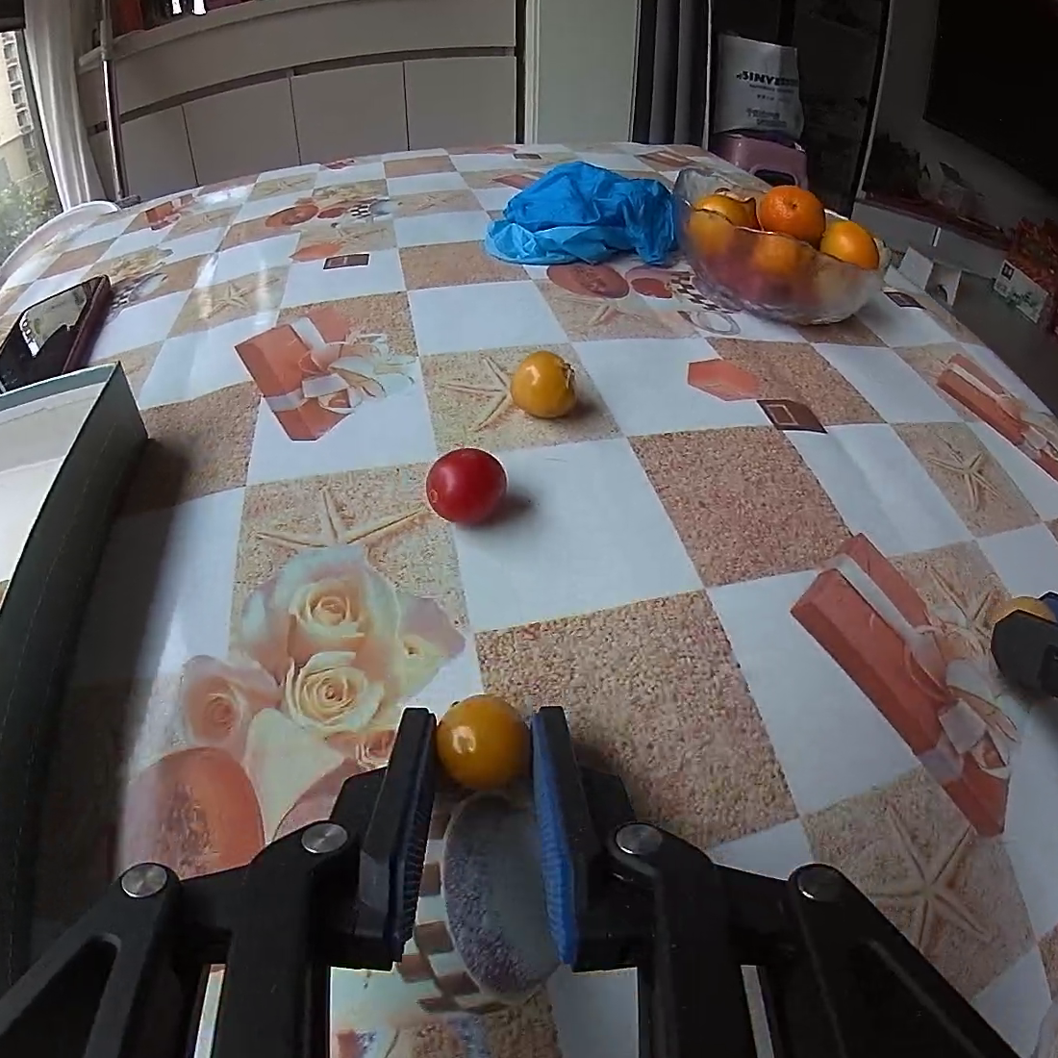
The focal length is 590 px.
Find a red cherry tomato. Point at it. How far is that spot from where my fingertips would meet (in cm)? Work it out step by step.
Where the fingertips would meet: at (485, 727), depth ≈ 13.1 cm
Red cherry tomato: at (466, 482), depth ≈ 15.9 cm
Forward = object depth − fingertip depth = 15.9 − 13.1 = 2.8 cm
Right of the fingertips ≈ -0.5 cm
Down from the fingertips ≈ -5.9 cm
Straight-line distance = √(forward² + right² + down²) = √(2.8² + (-0.5)² + (-5.9)²) = 6.5 cm
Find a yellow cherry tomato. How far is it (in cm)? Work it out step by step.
Pixel: (481, 738)
Opposite edges: (457, 702), (508, 782)
Size in the image = √((508 − 457)² + (782 − 702)²) = 95 px
Real size ≈ 1.9 cm
Distance from the camera = focal length × real size / size in the image = 590 × 1.9 / 95 = 11.8 cm
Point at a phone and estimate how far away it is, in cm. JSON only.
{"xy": [48, 342], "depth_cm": 25.9}
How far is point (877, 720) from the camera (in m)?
0.129
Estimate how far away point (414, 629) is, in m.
0.151
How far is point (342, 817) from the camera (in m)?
0.087
